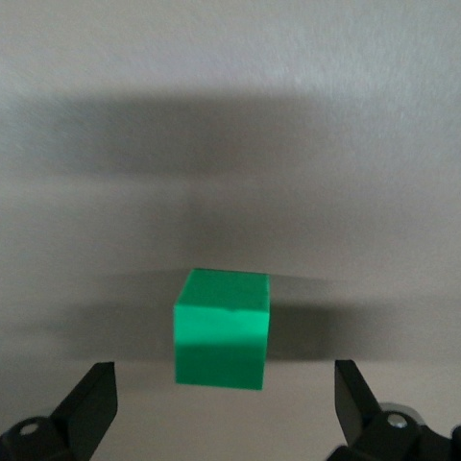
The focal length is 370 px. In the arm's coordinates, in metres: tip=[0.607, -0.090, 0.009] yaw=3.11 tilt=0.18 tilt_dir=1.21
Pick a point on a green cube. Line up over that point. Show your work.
Green cube: at (221, 327)
Where the gripper would land: (225, 367)
Error right in the picture: about 0.001 m
Error up in the picture: about 0.029 m
Picture right, in the arm's axes = (cos(yaw), sin(yaw)) = (cos(3.11), sin(3.11)) = (-1.000, 0.032)
Picture up, in the arm's axes = (-sin(yaw), cos(yaw)) = (-0.032, -1.000)
Move = error right * picture right + error up * picture up = 0.001 * (-1.000, 0.032) + 0.029 * (-0.032, -1.000) = (-0.002, -0.029) m
Goal = tip + move = (0.607, -0.090) + (-0.002, -0.029) = (0.605, -0.119) m
Length of the move = sqrt((-0.002)^2 + (-0.029)^2) = 0.029 m
Lined up already (within 0.02 m)? 0.029 >= 0.02, so no
